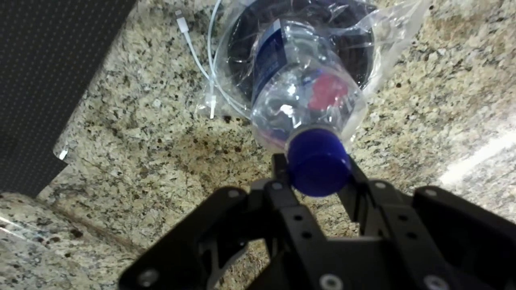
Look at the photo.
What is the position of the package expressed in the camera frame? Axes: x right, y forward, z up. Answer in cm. (9.8, 26.4, 10.2)
